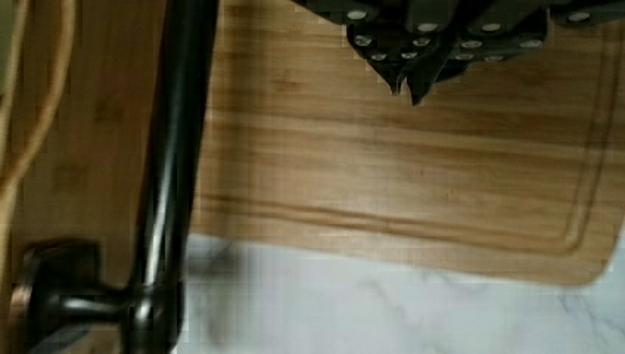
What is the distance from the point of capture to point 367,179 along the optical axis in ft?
0.854

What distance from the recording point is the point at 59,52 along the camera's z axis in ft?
0.684

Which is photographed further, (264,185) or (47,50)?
(264,185)

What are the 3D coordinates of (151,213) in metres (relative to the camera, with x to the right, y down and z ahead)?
(-0.075, 0.018, 0.204)

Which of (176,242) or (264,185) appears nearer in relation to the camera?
(176,242)

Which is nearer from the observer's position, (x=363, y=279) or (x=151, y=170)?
(x=151, y=170)

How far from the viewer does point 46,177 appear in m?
0.204

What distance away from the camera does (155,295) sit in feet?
0.651

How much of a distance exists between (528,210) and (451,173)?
0.142 ft

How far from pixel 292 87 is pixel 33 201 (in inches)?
5.78

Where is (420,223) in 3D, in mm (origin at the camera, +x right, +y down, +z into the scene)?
(56, 28, 252)

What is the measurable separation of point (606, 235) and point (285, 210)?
0.171 metres

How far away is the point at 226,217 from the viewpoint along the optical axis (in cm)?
27.6

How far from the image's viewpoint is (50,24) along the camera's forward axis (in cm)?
20.4

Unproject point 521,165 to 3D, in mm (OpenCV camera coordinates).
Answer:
(108, -3, 244)

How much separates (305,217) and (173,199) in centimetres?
8.6

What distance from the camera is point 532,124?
244 mm

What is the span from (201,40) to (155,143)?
0.053m

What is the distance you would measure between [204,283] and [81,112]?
5.05 inches

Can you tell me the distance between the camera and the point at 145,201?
0.207 m

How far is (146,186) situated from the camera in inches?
8.19
